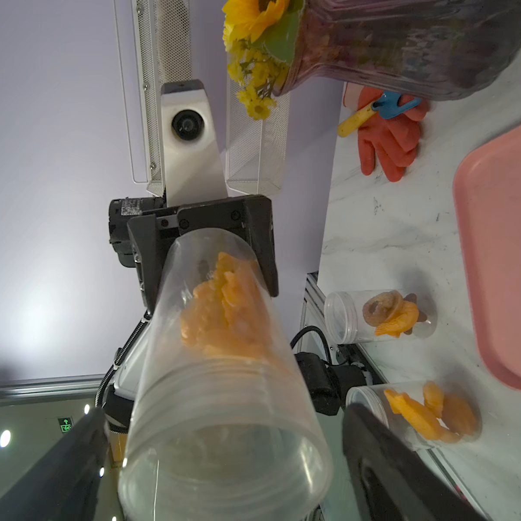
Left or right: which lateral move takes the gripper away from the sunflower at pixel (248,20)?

Left.

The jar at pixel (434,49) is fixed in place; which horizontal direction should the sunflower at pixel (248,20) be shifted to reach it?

Right.

